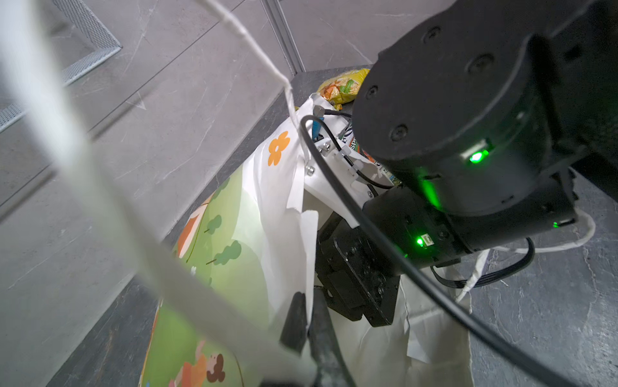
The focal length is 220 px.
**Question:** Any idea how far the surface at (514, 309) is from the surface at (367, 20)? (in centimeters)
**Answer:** About 62.0 cm apart.

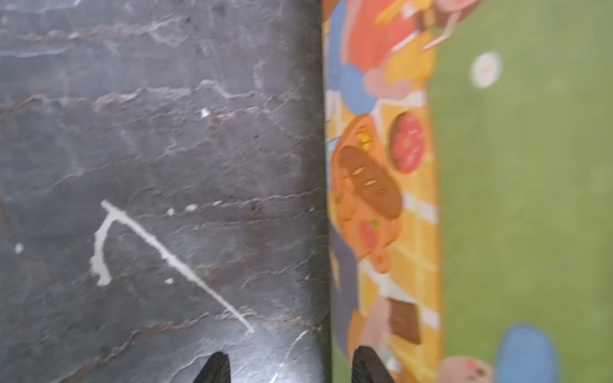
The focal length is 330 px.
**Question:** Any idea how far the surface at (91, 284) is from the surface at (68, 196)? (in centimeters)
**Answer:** About 2.7 cm apart.

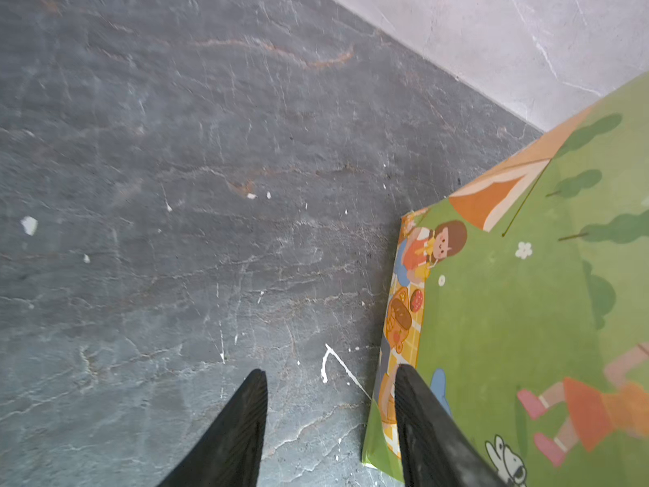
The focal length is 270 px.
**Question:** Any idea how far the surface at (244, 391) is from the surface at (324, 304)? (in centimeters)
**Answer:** About 15.0 cm apart.

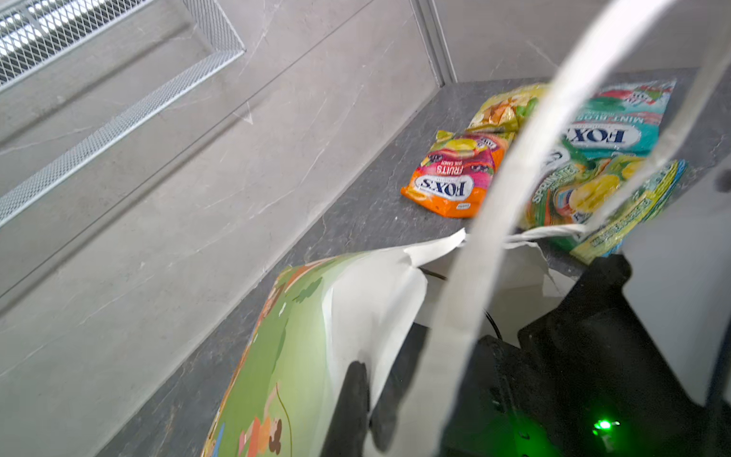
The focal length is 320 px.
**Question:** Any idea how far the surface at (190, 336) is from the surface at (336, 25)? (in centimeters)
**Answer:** About 56.8 cm apart.

